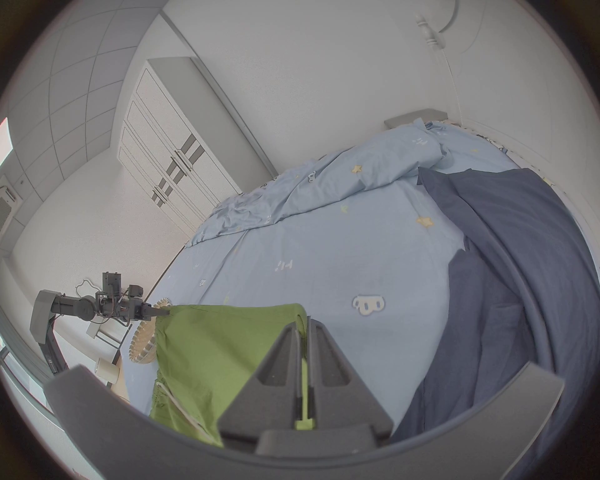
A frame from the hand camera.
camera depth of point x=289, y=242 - 0.468 m.
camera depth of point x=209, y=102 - 1.054 m.
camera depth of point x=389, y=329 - 0.192 m.
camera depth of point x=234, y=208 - 0.833 m.
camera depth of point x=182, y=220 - 1.887 m.
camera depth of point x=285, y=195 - 0.620 m.
